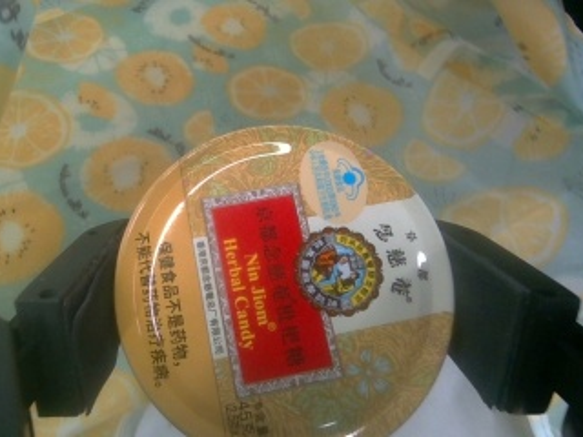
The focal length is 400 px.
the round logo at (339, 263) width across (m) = 0.015
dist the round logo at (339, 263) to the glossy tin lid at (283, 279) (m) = 0.011
